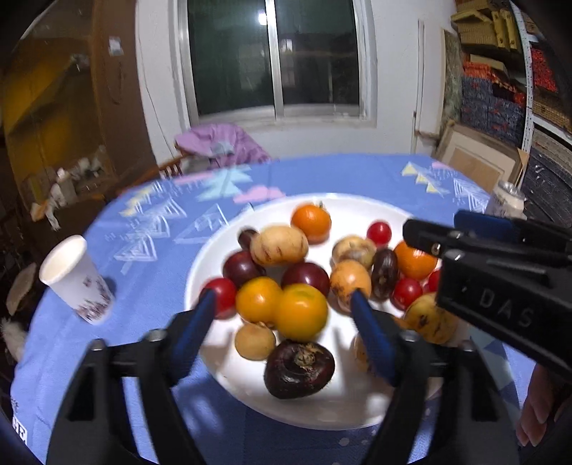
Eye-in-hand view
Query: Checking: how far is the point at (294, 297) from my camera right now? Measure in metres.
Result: Close to 0.13 metres.
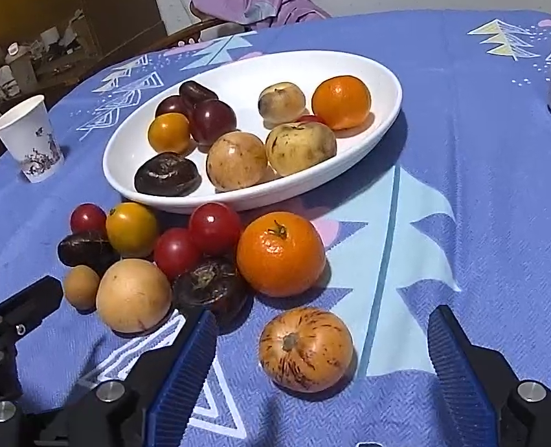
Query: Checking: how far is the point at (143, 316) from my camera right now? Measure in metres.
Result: Close to 0.21 metres.
